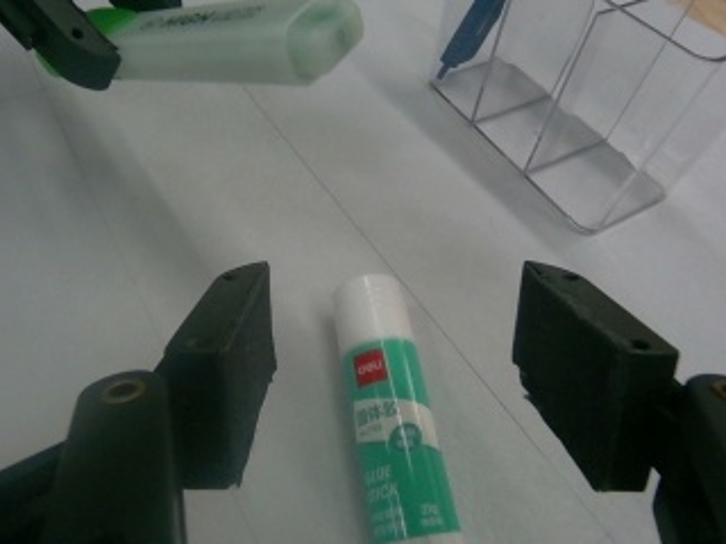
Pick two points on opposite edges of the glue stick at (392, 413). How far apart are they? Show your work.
Real size ≈ 2.2 cm
Edge pixels: (354, 422), (427, 406)
Size in pixels = √((427 − 354)² + (422 − 406)²) = 75 px
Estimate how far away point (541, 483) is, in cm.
15.9
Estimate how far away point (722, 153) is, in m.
0.26
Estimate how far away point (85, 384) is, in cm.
17.0
